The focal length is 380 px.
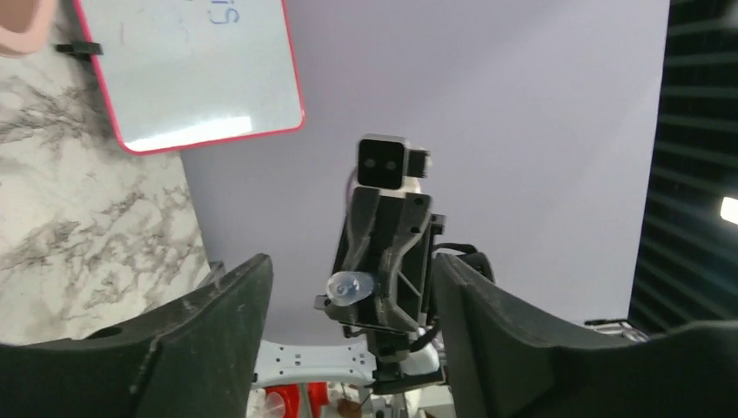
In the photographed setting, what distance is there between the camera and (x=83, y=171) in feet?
1.51

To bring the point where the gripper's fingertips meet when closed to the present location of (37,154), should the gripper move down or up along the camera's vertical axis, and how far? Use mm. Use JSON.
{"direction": "up", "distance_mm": 82}

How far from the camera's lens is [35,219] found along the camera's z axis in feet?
1.27

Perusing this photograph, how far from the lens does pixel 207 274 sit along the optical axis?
779mm

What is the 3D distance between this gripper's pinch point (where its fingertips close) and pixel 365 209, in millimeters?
130

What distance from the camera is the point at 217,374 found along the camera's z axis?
9.1cm

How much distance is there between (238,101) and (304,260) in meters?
0.38

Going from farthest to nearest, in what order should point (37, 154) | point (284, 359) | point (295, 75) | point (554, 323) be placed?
point (295, 75) > point (284, 359) > point (37, 154) > point (554, 323)

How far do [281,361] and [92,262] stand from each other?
0.28 metres

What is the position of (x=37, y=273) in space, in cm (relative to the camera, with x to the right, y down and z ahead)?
(-34.3, 6.2, 38.2)

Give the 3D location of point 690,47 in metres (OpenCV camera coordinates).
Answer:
(1.945, -1.015, 2.282)

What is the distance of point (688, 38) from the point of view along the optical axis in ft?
7.50

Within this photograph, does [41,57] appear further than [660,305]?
No

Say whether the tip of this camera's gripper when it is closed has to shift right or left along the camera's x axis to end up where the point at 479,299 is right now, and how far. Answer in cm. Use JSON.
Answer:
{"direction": "right", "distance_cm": 3.4}

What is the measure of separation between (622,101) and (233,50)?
2.458 ft

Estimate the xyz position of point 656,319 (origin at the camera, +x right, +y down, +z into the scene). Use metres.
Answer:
(2.007, 0.746, 2.633)

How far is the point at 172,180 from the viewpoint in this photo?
2.220ft

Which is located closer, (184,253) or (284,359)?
(284,359)

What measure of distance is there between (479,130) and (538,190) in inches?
7.52

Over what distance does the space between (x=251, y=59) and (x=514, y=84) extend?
493mm

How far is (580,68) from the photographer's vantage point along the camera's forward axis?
28.99 inches

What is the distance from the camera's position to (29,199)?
15.07 inches

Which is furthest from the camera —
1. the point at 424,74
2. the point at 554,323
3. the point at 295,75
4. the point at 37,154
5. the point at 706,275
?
the point at 706,275

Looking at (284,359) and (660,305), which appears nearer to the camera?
(284,359)

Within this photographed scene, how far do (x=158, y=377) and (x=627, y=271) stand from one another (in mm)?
1061

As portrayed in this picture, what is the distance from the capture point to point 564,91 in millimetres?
750

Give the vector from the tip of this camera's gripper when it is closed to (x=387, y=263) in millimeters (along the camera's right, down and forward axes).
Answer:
(15, 8, 55)
